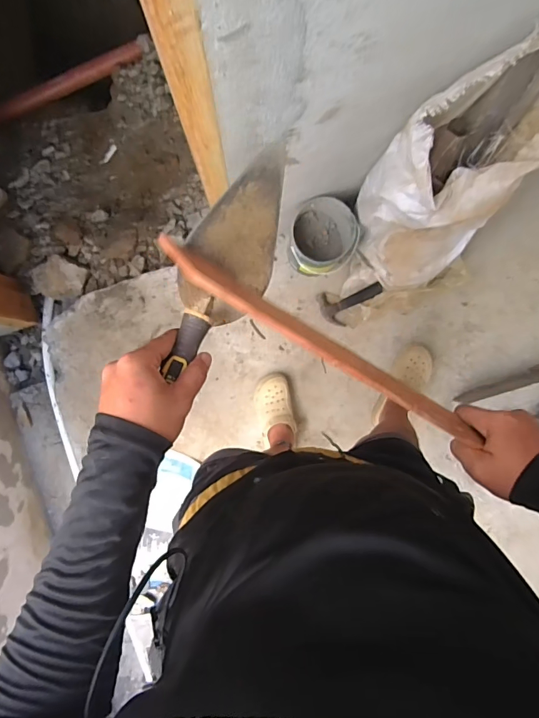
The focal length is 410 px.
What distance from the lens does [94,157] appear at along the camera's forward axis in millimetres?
1444

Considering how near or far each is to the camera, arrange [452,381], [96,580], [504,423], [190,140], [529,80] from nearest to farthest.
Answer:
[96,580]
[504,423]
[190,140]
[529,80]
[452,381]

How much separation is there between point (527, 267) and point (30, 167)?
1646 millimetres

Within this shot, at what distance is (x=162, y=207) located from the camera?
1389mm

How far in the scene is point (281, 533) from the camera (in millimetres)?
302

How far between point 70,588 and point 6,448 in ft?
4.053

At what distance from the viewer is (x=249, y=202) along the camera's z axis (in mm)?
438

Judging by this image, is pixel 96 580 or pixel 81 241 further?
pixel 81 241

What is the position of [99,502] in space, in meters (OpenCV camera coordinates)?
(-0.133, 0.112, 0.304)

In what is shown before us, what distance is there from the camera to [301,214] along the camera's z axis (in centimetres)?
117.6

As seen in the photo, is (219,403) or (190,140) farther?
(219,403)

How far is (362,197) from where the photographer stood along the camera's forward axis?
1172mm

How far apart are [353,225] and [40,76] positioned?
4.159 feet

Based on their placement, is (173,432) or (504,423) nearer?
(173,432)

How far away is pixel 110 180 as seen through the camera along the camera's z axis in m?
1.449

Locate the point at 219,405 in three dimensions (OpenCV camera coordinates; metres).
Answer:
(-0.176, 0.166, 1.409)

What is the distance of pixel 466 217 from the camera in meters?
0.898

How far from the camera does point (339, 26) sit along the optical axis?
1.854 feet

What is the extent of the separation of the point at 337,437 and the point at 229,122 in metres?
0.944

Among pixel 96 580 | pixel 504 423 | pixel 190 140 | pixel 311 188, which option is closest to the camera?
pixel 96 580

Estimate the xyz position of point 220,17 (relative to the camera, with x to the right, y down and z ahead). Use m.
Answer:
(-0.056, -0.365, 0.479)

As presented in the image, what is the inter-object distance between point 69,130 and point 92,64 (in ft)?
0.810
